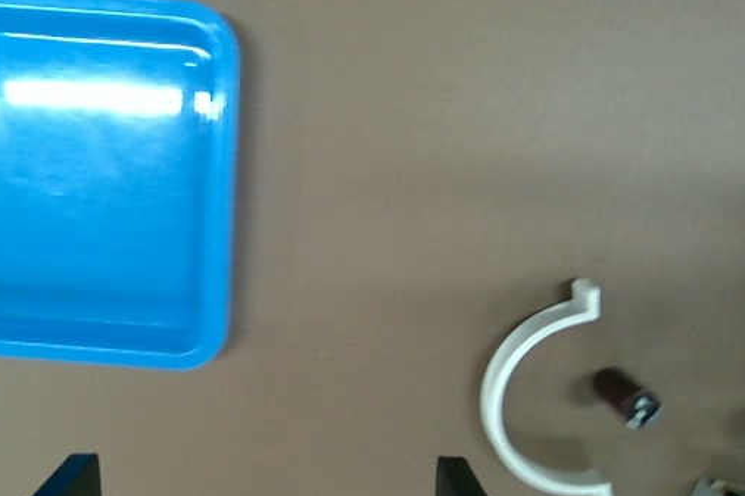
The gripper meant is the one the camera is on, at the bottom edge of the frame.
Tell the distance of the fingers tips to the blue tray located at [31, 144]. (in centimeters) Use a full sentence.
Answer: The distance separating the blue tray located at [31, 144] from the fingertips is 36.2 centimeters.
